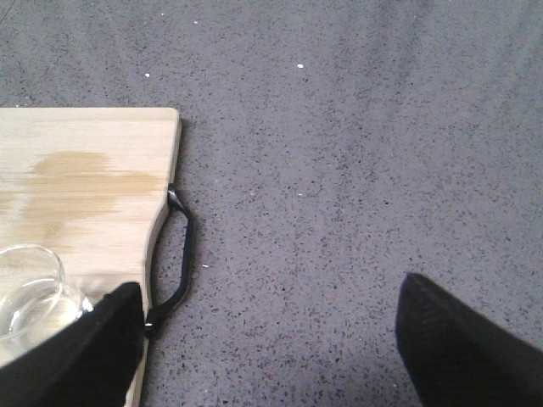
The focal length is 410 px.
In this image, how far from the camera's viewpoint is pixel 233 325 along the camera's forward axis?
265mm

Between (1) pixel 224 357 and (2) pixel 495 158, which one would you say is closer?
(1) pixel 224 357

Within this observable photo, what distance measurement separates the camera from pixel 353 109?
1.270 feet

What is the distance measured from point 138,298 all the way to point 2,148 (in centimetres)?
29.1

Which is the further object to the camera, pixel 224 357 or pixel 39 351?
pixel 224 357

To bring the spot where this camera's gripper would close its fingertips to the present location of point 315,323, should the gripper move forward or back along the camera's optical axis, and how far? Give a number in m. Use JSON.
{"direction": "forward", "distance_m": 0.149}

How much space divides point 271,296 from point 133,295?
0.18 meters

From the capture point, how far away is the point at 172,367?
0.818 feet

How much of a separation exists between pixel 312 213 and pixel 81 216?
16.5 cm

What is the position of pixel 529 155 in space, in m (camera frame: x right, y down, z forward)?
(0.216, -0.033, 0.355)

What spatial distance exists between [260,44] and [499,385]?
42.6 cm

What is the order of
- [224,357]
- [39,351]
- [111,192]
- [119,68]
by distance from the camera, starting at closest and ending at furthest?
1. [39,351]
2. [224,357]
3. [111,192]
4. [119,68]

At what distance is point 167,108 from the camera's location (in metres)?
0.36

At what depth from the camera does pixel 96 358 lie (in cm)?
8.2

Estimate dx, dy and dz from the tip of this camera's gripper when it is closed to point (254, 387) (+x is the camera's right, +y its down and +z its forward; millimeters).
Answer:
(-12, 81, 126)

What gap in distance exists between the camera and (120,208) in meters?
0.29

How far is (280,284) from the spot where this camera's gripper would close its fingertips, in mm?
167

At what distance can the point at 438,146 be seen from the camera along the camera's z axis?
1.182 feet

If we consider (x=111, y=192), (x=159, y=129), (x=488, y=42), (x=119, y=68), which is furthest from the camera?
(x=488, y=42)

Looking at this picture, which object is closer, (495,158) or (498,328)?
(498,328)

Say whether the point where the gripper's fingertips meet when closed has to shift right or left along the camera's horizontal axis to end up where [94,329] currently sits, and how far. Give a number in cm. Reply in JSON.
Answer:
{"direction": "left", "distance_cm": 3.8}

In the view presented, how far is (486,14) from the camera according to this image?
0.49 m

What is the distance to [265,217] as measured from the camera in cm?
31.4

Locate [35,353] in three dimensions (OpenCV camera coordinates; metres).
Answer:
(-0.045, 0.030, 0.078)

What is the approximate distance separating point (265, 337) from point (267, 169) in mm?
138

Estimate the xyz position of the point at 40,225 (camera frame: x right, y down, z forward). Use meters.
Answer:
(-0.159, 0.021, 0.285)

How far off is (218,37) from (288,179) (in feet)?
0.68
